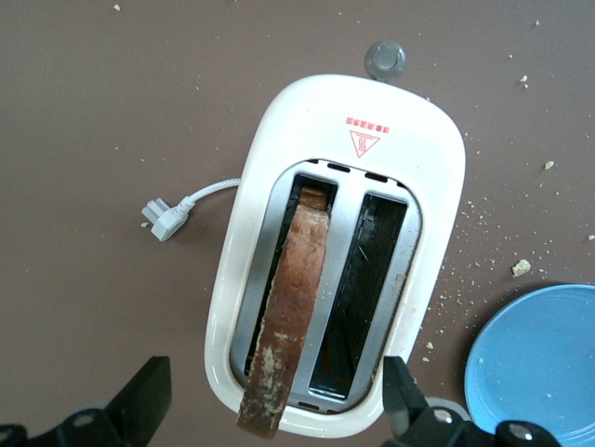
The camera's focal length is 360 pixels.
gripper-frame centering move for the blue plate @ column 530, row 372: right 25.2 cm / down 10.8 cm
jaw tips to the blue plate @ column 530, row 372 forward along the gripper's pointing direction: 20.4 cm
